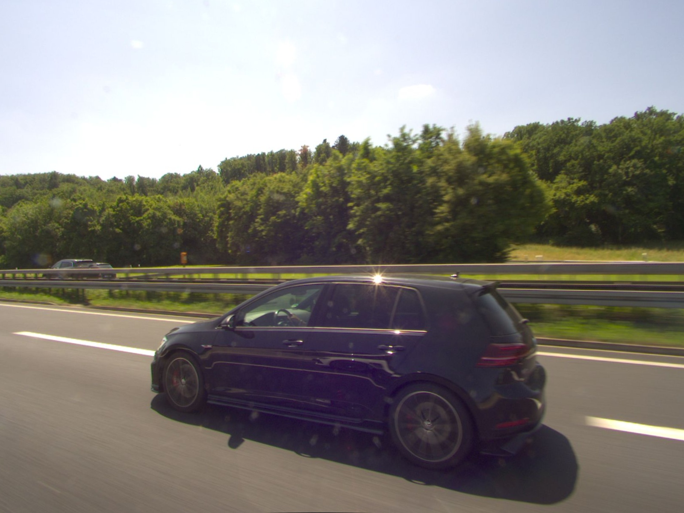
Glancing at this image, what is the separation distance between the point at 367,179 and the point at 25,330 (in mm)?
30689

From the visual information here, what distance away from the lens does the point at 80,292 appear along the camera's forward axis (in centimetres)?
1947

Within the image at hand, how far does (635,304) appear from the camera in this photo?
879 cm

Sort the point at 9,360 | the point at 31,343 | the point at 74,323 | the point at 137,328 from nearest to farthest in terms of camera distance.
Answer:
the point at 9,360, the point at 31,343, the point at 137,328, the point at 74,323

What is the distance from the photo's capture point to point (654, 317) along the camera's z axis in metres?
9.15

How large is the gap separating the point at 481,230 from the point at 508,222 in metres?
1.92

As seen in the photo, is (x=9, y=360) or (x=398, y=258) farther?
(x=398, y=258)

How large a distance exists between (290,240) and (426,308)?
155ft

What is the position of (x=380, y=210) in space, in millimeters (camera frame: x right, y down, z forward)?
(3230, -3703, 35616)

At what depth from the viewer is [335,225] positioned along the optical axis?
43.4 m

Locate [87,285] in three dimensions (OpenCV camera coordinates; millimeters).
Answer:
(-11527, 1248, 18360)

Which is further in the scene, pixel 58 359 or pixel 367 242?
pixel 367 242

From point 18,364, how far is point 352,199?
40.5 metres

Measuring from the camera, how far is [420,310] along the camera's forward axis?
333cm

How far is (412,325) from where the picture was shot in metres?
3.30

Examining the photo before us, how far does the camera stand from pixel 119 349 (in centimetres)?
780

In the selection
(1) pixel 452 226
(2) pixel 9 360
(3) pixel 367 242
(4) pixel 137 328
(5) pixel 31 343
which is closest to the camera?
(2) pixel 9 360

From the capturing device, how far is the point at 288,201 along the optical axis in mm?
48930

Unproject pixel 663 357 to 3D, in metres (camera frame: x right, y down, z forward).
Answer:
(5.59, 1.70, 7.64)

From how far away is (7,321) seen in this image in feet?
38.3

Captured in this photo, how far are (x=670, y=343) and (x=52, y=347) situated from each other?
1168 cm

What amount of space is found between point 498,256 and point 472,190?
5637 millimetres

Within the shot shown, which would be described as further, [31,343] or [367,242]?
[367,242]
